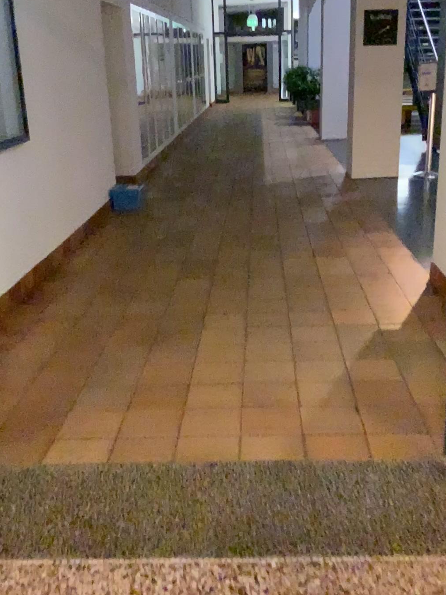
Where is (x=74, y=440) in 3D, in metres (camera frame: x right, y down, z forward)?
(-0.59, 0.57, 2.84)

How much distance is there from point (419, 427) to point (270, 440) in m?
0.61

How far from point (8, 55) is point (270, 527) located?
138 inches

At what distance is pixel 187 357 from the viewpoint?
11.7 ft

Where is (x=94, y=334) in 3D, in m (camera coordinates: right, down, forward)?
(-0.71, 0.20, 3.93)

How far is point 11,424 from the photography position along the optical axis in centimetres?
300

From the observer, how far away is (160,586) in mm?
2065

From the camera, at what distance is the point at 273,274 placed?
4841mm

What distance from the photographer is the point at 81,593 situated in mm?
2047

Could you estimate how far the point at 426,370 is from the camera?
3.33 m

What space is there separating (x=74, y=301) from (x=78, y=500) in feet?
7.13

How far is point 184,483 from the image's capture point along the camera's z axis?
252cm

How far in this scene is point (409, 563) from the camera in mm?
2101

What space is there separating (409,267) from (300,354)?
1.65 meters

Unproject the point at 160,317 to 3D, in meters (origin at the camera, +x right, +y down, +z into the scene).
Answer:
(-0.36, 0.12, 4.14)

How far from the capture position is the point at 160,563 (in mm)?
2162
